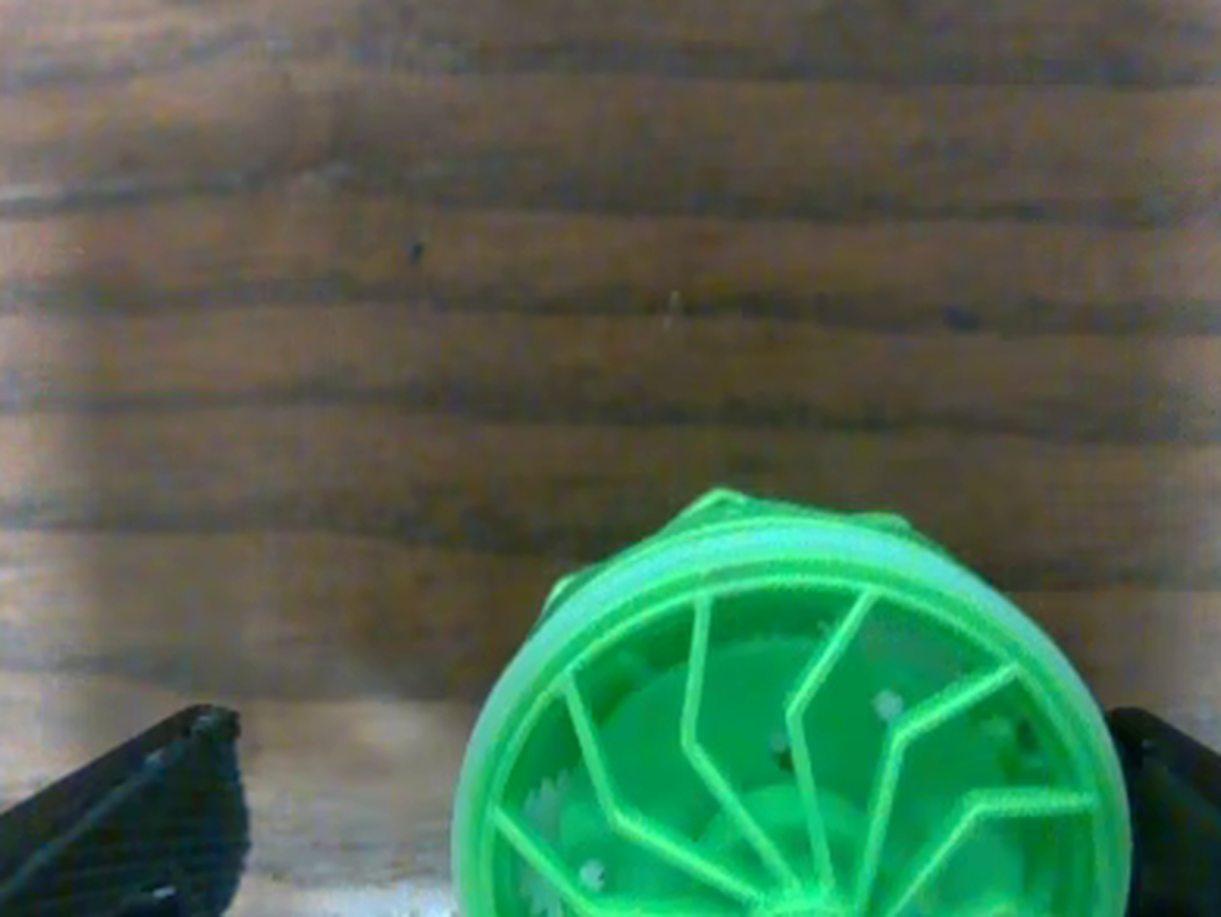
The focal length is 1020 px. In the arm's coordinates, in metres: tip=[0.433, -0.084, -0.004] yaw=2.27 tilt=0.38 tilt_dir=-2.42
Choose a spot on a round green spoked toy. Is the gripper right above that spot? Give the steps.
Round green spoked toy: pixel (790, 774)
Spot straight below the gripper: (638, 766)
Offset right in the picture ≈ 0.011 m
Offset up in the picture ≈ 0.009 m
Picture right, in the arm's axes = (cos(yaw), sin(yaw)) = (cos(2.27), sin(2.27)) = (-0.644, 0.765)
Picture up, in the arm's axes = (-sin(yaw), cos(yaw)) = (-0.765, -0.644)
Move = offset right × picture right + offset up × picture up = 0.011 × (-0.644, 0.765) + 0.009 × (-0.765, -0.644) = (-0.014, 0.003) m
Target = tip + move = (0.433, -0.084) + (-0.014, 0.003) = (0.419, -0.081) m
Distance to move = √((-0.014)² + 0.003²) = 0.014 m
Lined up (within 0.02 m)? 0.014 < 0.02, so yes
